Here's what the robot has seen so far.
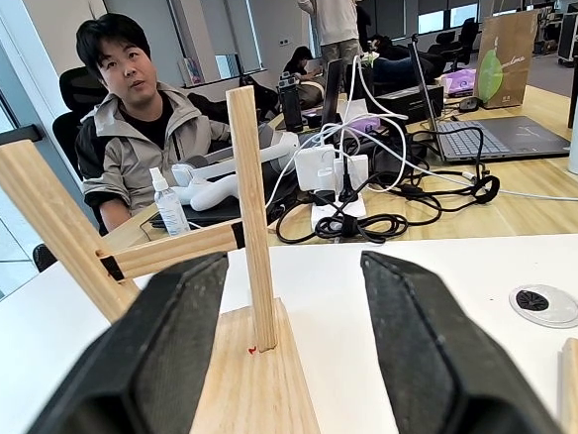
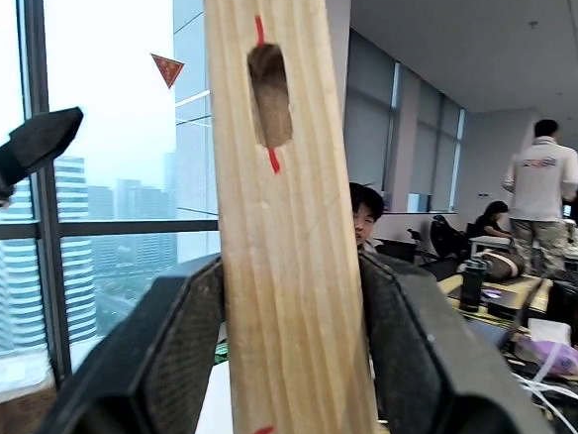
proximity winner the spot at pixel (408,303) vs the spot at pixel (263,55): the spot at pixel (408,303)
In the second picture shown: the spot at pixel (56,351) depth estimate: 1122 millimetres
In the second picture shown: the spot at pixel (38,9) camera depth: 1078 millimetres
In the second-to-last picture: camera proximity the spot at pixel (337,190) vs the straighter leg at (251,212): the straighter leg at (251,212)
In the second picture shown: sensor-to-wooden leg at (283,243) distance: 85 millimetres
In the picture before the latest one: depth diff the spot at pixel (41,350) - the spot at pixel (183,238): 117 millimetres
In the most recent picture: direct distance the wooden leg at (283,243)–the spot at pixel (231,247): 15 millimetres
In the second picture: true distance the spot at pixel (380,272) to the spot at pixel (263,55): 74 millimetres
